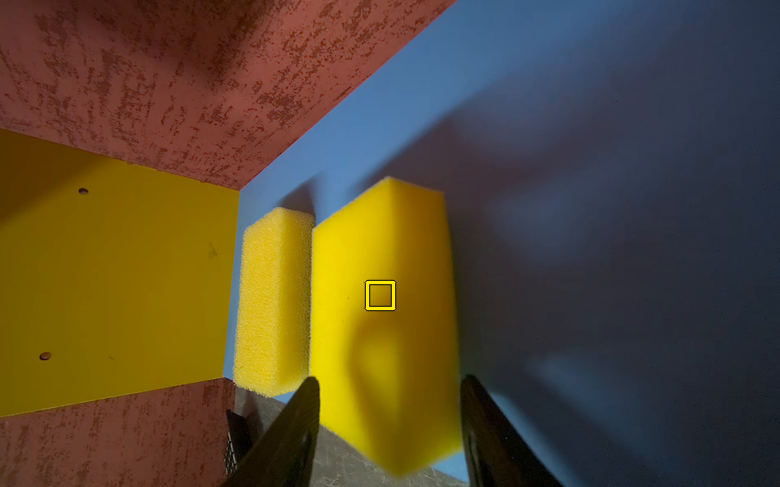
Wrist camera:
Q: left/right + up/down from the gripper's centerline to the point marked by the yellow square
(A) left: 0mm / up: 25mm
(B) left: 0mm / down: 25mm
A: A
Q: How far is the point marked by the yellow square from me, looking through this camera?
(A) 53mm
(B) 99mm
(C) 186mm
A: B
